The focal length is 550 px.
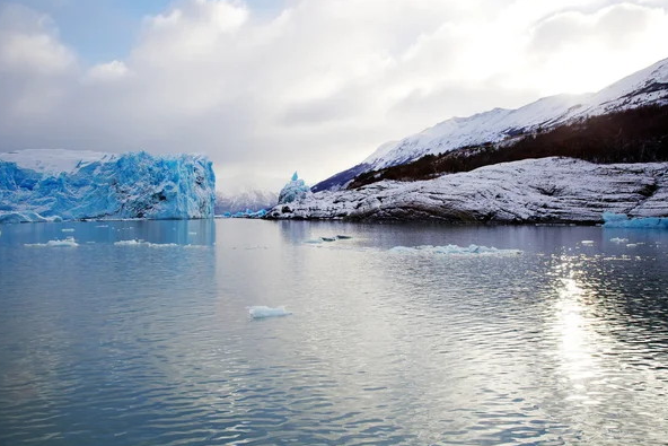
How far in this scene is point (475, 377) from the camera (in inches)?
447

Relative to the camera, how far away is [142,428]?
883 centimetres

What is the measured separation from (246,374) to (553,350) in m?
7.52

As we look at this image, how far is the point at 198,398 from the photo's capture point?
10.1m

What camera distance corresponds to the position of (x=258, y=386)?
10.7m

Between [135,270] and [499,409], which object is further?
[135,270]

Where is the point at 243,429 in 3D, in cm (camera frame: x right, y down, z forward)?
(-146, 331, 878)

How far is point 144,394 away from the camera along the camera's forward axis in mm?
10301

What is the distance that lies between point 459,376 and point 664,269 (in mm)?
21544

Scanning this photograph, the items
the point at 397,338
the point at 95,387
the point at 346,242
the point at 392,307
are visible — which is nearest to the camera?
the point at 95,387

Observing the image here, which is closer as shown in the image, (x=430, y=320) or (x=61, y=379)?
(x=61, y=379)

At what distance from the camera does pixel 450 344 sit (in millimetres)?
13870

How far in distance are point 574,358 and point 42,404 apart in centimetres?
1127

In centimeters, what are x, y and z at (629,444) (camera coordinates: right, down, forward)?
(450, 338, 836)

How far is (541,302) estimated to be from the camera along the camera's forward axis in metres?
19.7

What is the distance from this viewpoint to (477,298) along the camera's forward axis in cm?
2015

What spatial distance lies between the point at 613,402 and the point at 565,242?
40057 mm

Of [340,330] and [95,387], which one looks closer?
[95,387]

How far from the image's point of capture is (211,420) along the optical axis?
359 inches

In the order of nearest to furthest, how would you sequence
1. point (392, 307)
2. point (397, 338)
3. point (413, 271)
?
1. point (397, 338)
2. point (392, 307)
3. point (413, 271)

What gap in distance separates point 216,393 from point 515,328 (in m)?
9.11

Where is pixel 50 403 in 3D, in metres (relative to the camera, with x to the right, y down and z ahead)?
(-5.08, 3.23, 9.78)

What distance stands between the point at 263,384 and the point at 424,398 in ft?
10.3
